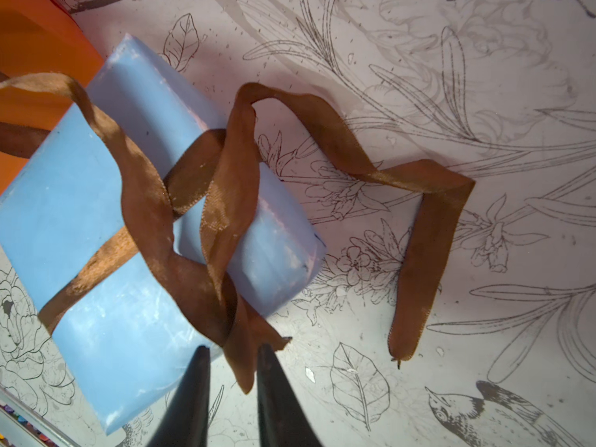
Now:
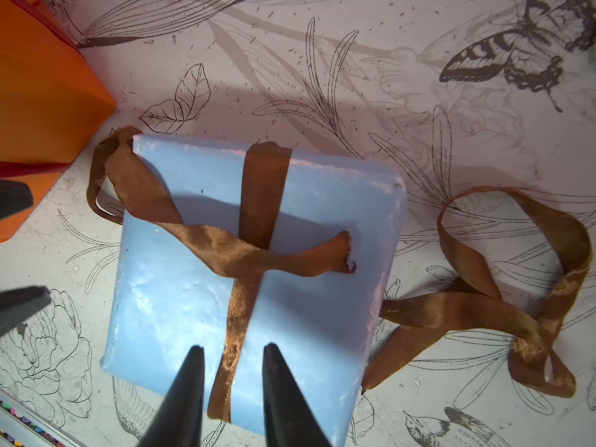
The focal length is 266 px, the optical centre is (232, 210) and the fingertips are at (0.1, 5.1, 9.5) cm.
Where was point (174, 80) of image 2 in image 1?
[163, 34]
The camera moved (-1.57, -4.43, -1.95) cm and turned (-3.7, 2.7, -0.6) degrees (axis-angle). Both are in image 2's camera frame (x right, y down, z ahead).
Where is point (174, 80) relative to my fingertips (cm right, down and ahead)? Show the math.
Match in image 1: (163, 34)
Lens distortion: small
With the camera's turn undone = (163, 34) rotated by (3.7, -2.7, 0.6) degrees = (148, 5)
Shift in y = 5 - 80 = -75 px
Pixels from centre = 5 - 210 = -205 px
Depth = (focal length · move down - pixels from centre · move ahead) / shift = (266 · (-4.43) - (-205) · (-1.95)) / (-75) = (-1178.38 - 399.75) / (-75) = -1578.13 / (-75) = 21.0 cm
Right of the camera ≈ -4.5 cm
Down from the camera ≈ -9.6 cm
Offset = (right, down, depth) - fingertips = (-4.5, -9.6, 21.0) - (0.1, 5.1, 9.5) = (-4.6, -14.7, 11.5) cm
Between the fingers? no
